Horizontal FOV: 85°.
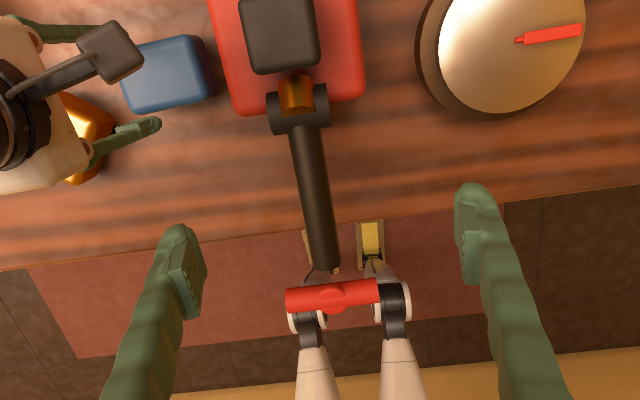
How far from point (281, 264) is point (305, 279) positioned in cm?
37.8

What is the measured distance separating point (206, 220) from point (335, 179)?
0.192 meters

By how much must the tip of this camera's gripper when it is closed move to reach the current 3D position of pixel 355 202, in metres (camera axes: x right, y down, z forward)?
(0.047, -0.012, 0.306)

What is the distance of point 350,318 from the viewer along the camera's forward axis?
1.502m

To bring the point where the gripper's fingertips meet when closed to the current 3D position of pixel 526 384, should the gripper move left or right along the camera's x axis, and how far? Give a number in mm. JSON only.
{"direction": "right", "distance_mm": 42}

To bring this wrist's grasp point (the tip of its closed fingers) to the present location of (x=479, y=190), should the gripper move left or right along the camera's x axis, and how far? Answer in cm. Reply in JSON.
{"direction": "right", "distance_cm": 6.7}

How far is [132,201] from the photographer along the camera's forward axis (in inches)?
19.16

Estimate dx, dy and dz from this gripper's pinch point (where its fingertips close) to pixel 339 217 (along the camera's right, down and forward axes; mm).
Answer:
(25, 9, 315)

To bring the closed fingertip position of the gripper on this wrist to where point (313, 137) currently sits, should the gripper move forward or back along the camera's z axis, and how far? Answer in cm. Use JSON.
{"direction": "forward", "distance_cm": 17.6}

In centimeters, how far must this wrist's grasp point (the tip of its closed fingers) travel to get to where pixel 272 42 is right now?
18.2

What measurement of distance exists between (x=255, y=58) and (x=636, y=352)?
6.725ft

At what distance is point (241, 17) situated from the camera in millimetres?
277

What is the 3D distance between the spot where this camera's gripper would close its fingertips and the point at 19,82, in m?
0.189

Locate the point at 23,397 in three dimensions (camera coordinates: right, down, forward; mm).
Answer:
(-1480, 986, 1749)

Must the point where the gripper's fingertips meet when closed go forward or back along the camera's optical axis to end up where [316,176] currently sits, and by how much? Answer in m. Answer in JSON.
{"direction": "forward", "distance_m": 0.187}

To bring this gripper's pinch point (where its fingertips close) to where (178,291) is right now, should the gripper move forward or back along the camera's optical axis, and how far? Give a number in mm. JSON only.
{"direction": "back", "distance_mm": 33}

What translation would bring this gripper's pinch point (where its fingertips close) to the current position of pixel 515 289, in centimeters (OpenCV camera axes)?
(5.4, 1.0, -7.5)

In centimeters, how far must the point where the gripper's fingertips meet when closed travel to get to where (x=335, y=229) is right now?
22.2

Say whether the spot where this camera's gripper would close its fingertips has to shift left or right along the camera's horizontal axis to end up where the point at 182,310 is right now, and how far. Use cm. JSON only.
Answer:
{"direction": "left", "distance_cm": 5.9}

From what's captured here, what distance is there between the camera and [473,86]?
366mm
